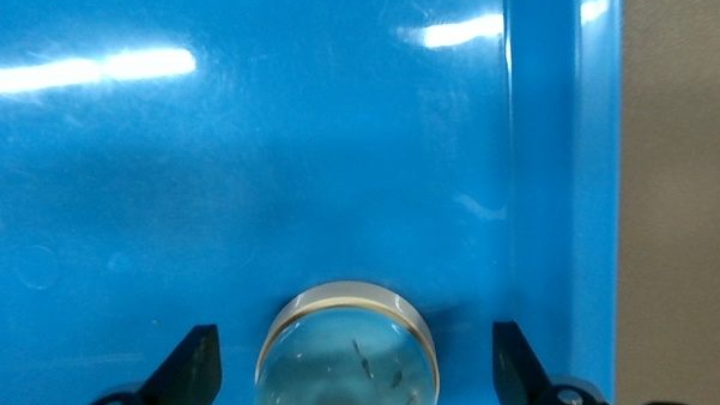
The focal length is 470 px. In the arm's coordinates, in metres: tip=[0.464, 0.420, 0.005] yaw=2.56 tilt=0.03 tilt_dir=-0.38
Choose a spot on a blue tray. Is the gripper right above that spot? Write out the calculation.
Blue tray: at (280, 85)
Where the gripper would land: (355, 331)
Gap right in the image: about -0.024 m
Gap up in the image: about 0.086 m
Image right, in the arm's axes = (cos(yaw), sin(yaw)) = (cos(2.56), sin(2.56)) = (-0.836, 0.549)
Image up, in the arm's axes = (-sin(yaw), cos(yaw)) = (-0.549, -0.836)
Move = gap right * image right + gap up * image up = -0.024 * (-0.836, 0.549) + 0.086 * (-0.549, -0.836) = (-0.027, -0.085) m
Target = tip + move = (0.464, 0.420) + (-0.027, -0.085) = (0.437, 0.335) m
Distance to move = sqrt((-0.027)^2 + (-0.085)^2) = 0.089 m
Lined up (within 0.02 m)? 0.089 >= 0.02, so no
